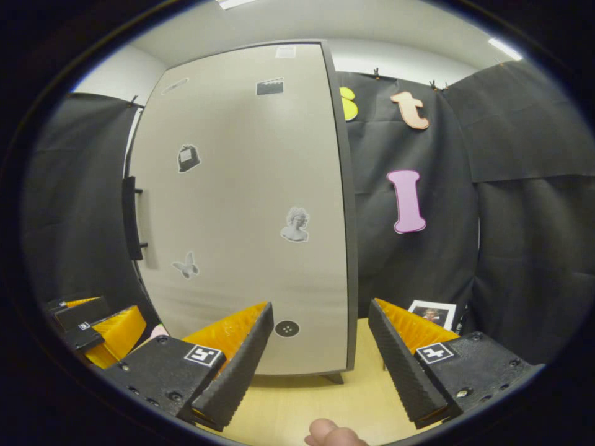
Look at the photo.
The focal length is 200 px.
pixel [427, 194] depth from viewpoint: 75.6 cm
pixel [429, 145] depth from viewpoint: 74.0 cm
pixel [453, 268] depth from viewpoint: 76.9 cm
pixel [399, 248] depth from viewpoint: 77.3 cm
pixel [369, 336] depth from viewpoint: 56.6 cm
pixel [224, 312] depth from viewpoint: 26.8 cm
